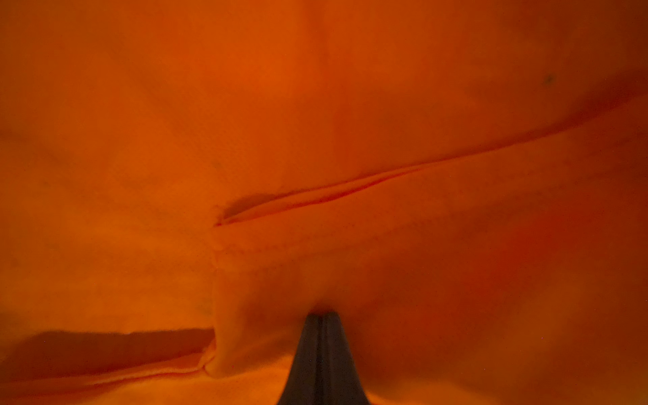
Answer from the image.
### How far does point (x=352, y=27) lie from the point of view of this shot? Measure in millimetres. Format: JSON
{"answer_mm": 75}

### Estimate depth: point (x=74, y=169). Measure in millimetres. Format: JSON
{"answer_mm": 81}

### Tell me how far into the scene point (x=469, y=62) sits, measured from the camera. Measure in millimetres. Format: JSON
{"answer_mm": 79}

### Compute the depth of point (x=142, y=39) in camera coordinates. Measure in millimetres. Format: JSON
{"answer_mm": 73}

